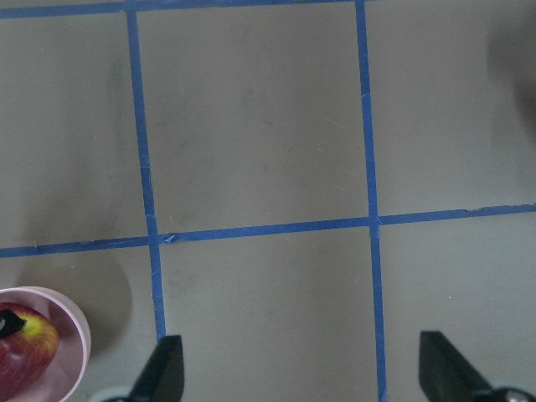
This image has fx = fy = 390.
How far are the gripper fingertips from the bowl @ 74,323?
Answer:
~0.276 m
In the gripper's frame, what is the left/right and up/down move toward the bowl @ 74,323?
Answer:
left: 0.191 m / down: 0.073 m
